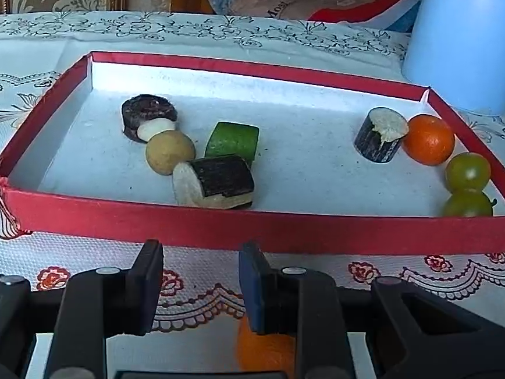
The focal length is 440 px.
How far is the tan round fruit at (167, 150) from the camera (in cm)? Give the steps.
Physical size ≈ 3.0 cm
Edge pixels: (148, 164), (187, 137)
Apparent size = √((187 − 148)² + (164 − 137)²) = 47 px
Distance from the camera = focal length × physical size ÷ apparent size = 440 × 3.0 ÷ 47 = 28.1 cm
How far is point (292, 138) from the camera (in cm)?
33.3
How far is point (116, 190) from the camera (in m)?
0.262
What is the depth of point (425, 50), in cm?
45.9
